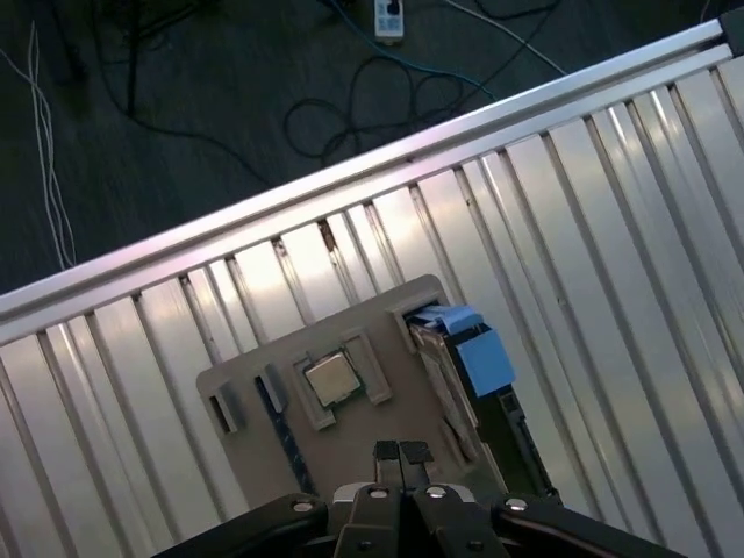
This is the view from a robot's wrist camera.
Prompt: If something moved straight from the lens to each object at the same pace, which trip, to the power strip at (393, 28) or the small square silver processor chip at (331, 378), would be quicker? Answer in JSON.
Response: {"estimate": "the small square silver processor chip"}

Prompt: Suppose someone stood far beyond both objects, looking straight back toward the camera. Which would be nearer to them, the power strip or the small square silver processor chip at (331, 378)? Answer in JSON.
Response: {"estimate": "the power strip"}

